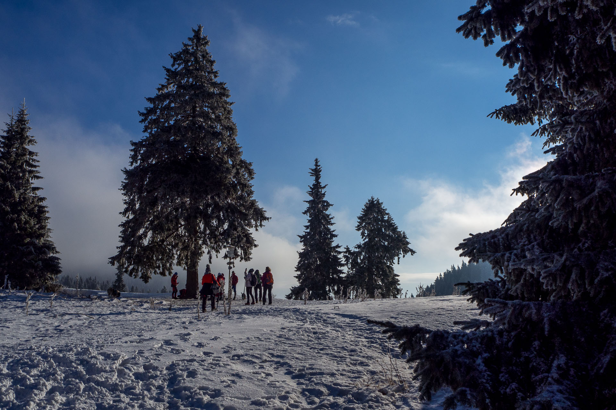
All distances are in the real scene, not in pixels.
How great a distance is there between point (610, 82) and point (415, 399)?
4550 millimetres

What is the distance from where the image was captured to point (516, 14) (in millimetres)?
3475

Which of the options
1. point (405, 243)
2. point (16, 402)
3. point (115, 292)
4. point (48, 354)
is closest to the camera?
point (16, 402)

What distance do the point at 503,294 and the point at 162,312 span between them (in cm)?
1190

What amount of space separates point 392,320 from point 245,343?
170 inches

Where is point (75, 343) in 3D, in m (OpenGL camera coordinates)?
(-4.70, -2.81, -6.46)

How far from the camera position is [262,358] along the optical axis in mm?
6164

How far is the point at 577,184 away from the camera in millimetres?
2762

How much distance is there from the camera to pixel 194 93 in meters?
18.1

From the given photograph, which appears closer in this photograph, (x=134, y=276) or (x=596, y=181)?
(x=596, y=181)

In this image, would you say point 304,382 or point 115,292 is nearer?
point 304,382

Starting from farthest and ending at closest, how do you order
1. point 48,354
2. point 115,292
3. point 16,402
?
point 115,292 > point 48,354 > point 16,402

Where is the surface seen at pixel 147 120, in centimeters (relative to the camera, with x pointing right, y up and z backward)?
(-945, 499, -1875)

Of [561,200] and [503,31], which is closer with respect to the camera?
[561,200]

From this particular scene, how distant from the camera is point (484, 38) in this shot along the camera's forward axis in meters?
3.73

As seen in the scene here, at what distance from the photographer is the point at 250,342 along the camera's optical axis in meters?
7.17

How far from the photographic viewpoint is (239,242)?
18.0m

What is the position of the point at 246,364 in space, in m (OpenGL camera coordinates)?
(-1.12, -2.91, -5.80)

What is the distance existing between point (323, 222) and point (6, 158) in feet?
78.4

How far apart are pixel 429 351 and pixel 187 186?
15.7 m

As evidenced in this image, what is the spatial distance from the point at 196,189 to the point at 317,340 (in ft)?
38.9

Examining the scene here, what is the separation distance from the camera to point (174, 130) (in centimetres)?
1730

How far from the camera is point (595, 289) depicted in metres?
2.72
